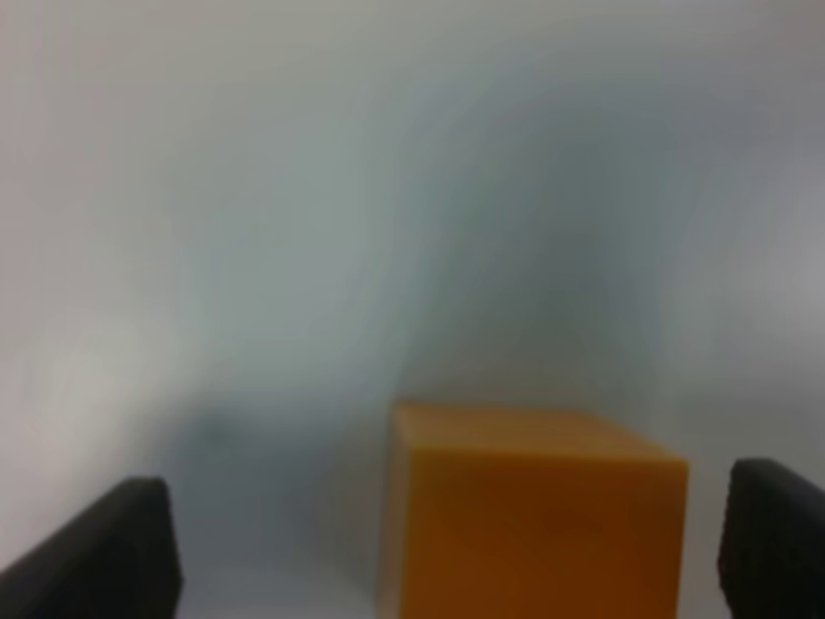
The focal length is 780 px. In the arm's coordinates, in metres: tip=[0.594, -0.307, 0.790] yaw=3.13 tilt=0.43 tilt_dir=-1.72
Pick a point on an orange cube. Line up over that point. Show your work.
Orange cube: pixel (525, 512)
Where the gripper would land: (431, 506)
Offset right in the image ~ 0.011 m
Offset up in the image ~ 0.003 m
Image right, in the arm's axes = (cos(yaw), sin(yaw)) = (cos(3.13), sin(3.13)) = (-1.000, 0.012)
Image up, in the arm's axes = (-sin(yaw), cos(yaw)) = (-0.012, -1.000)
Move = offset right * image right + offset up * image up = 0.011 * (-1.000, 0.012) + 0.003 * (-0.012, -1.000) = (-0.011, -0.003) m
New position = tip + move = (0.594, -0.307) + (-0.011, -0.003) = (0.583, -0.310) m
Length of the move = sqrt((-0.011)**2 + (-0.003)**2) = 0.011 m
Lined up before moving (within 0.02 m)? 0.011 < 0.02, so yes
